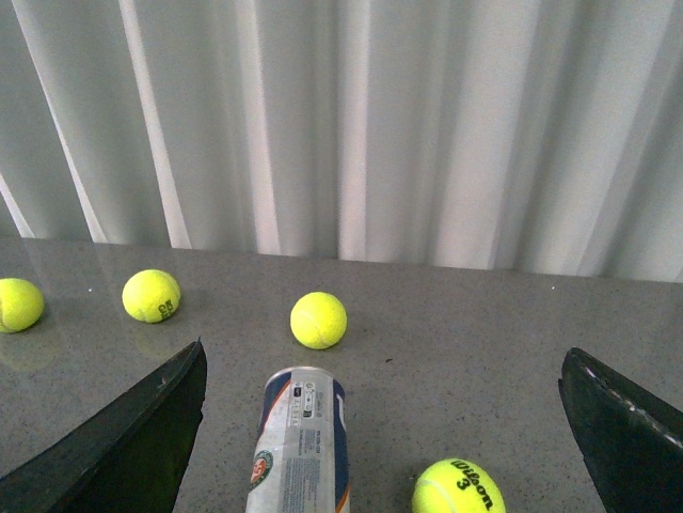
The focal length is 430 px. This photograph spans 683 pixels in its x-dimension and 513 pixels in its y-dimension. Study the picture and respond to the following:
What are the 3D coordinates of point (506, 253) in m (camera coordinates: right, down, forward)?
(0.271, -0.013, 0.699)

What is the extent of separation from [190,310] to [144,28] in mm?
377

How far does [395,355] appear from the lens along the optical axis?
0.511 m

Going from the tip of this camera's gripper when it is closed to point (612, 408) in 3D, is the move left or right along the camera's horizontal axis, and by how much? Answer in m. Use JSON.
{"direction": "right", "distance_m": 0.045}

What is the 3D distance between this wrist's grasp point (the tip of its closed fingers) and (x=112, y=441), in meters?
0.056

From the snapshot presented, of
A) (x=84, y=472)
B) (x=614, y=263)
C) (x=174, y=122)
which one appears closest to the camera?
(x=84, y=472)

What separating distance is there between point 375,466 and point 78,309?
45.9cm

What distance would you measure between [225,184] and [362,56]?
0.303 metres

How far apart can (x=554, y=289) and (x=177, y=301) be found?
0.550 meters

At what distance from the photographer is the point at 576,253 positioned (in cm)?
66.6

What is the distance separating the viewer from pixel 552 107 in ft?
1.909

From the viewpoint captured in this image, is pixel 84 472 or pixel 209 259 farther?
pixel 209 259

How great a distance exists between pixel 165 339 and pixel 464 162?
1.540 feet

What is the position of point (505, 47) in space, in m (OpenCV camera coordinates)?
(0.202, -0.264, 0.521)

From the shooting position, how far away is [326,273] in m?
0.676

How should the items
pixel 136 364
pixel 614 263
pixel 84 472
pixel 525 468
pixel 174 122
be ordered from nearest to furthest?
1. pixel 84 472
2. pixel 525 468
3. pixel 136 364
4. pixel 174 122
5. pixel 614 263

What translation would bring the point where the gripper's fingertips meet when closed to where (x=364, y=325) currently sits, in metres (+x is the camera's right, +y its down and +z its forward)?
(0.022, 0.062, 0.461)

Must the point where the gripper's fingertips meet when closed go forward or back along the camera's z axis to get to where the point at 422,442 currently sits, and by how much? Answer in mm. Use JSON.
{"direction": "forward", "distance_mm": 306}

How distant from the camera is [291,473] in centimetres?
30.2

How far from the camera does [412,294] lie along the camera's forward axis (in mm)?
628

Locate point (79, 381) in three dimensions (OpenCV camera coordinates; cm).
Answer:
(-29.4, 13.4, 47.1)

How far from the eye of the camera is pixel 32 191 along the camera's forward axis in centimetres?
72.4

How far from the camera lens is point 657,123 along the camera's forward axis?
1.871 ft

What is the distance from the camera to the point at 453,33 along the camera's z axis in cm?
53.3

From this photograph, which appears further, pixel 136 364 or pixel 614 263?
pixel 614 263
